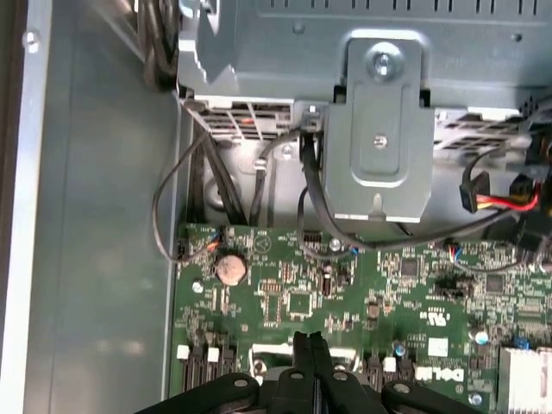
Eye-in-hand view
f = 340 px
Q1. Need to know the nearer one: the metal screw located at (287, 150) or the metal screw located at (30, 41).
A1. The nearer one is the metal screw located at (30, 41).

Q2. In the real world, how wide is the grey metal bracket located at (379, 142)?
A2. Looks like 50 millimetres.

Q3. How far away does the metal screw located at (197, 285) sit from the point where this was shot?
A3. About 242 millimetres.

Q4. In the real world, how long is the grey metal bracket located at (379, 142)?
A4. It's about 83 millimetres long.

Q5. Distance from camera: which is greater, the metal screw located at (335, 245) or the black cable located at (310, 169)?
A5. The metal screw is the farther one.

